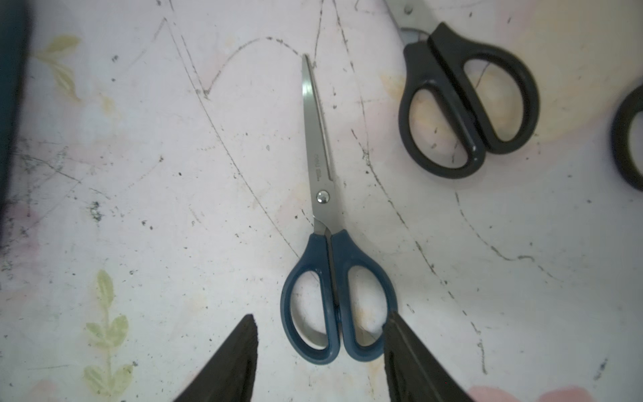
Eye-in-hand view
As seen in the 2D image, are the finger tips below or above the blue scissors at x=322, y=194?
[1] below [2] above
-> 1
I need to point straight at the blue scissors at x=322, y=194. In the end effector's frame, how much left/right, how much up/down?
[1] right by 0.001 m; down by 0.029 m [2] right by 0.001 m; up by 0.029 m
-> 2
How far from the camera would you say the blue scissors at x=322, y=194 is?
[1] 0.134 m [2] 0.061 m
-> 1
